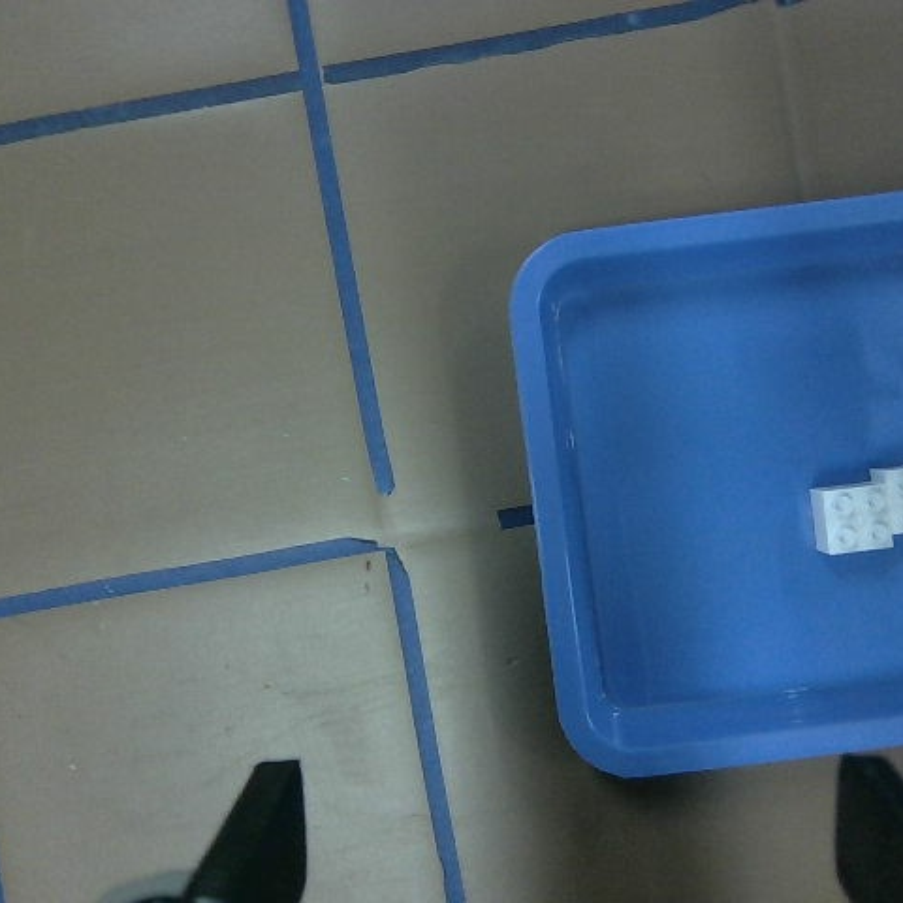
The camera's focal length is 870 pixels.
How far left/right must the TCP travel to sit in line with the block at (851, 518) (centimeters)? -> Looks like 15.8 centimeters right.
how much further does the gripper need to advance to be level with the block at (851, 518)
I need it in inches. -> 10.7 inches along the approach axis.
